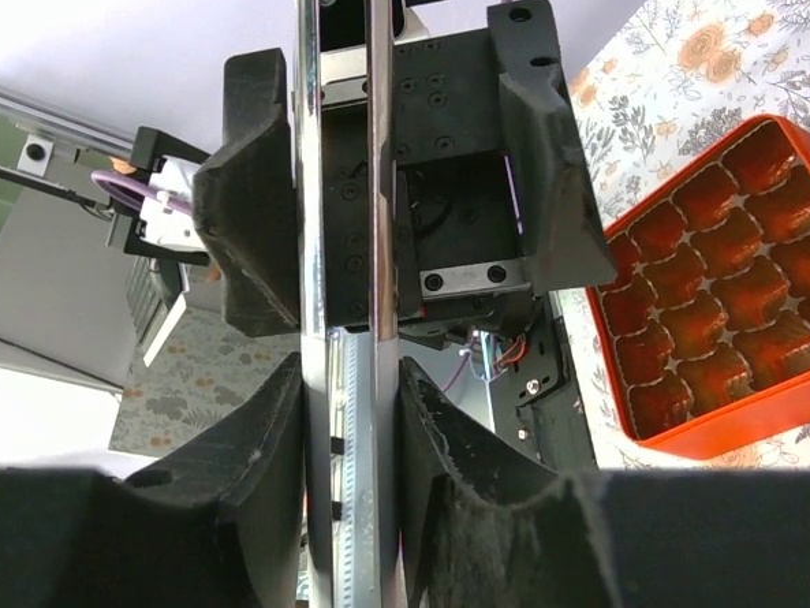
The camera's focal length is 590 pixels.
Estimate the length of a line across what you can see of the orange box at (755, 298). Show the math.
Physical span ≈ 19.7 cm
Edges: (703, 153), (801, 426)
Span in the image = √((801 − 703)² + (426 − 153)²) = 290 px
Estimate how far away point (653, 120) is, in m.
0.563
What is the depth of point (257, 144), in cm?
13.3
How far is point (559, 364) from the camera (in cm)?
57.7
